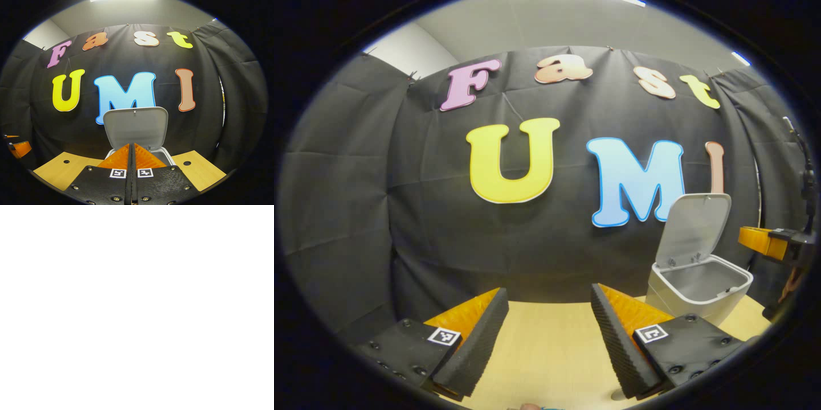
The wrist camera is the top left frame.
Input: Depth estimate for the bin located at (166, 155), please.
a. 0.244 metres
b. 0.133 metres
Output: a
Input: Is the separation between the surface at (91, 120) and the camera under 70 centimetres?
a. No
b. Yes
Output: b
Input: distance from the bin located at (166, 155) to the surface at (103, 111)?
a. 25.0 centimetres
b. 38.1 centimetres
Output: b
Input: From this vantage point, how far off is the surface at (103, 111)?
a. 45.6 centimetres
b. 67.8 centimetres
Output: a
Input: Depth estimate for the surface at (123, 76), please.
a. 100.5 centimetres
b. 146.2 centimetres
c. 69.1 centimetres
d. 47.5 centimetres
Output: d
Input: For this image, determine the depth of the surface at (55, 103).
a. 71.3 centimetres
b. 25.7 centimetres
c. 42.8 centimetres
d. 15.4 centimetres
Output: c
